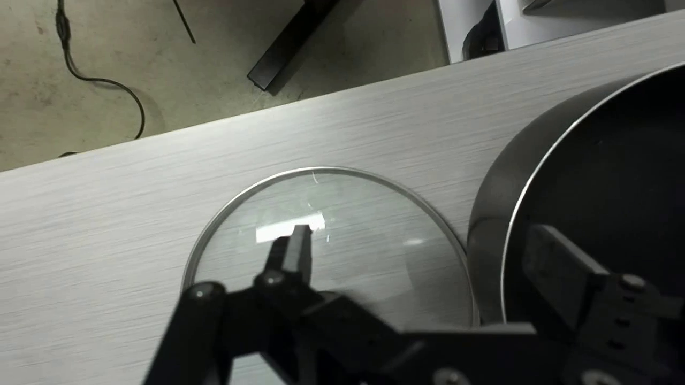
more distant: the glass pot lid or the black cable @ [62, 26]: the black cable
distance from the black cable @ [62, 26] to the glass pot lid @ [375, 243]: 135.4cm
